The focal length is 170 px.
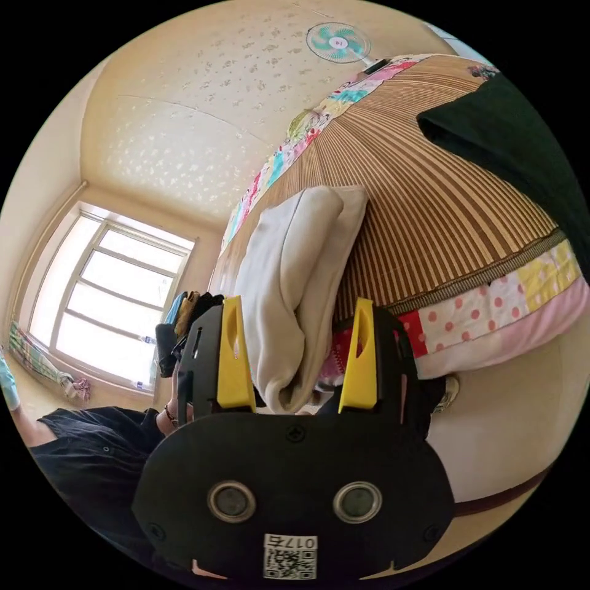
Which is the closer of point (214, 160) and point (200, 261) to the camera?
point (214, 160)

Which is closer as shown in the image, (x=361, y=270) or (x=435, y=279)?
(x=435, y=279)

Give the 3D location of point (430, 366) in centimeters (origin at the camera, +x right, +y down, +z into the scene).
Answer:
(13.9, 6.7, 14.1)

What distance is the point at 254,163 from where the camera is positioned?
4.263 feet

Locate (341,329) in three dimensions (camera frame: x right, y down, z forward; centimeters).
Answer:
(5.7, 3.5, 21.3)

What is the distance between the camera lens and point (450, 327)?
0.412 ft

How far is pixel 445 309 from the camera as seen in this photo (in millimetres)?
131

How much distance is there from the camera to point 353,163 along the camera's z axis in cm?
31.0

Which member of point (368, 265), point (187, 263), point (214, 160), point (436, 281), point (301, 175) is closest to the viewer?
point (436, 281)

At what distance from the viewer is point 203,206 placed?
172.2 cm

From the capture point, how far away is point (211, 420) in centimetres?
4.6

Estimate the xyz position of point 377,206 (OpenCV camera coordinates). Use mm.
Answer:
(126, -148, 228)

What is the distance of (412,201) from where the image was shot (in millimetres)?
180

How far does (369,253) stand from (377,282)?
47 mm

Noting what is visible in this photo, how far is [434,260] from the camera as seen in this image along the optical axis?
5.78 inches

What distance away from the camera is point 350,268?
0.235m

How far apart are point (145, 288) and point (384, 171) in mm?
2363

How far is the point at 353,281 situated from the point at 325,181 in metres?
0.314

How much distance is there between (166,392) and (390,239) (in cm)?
220.4

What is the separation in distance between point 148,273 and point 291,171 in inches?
81.23

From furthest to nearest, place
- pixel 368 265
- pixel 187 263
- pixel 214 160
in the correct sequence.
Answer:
1. pixel 187 263
2. pixel 214 160
3. pixel 368 265

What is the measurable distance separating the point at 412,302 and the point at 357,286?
76 millimetres

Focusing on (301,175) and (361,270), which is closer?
(361,270)
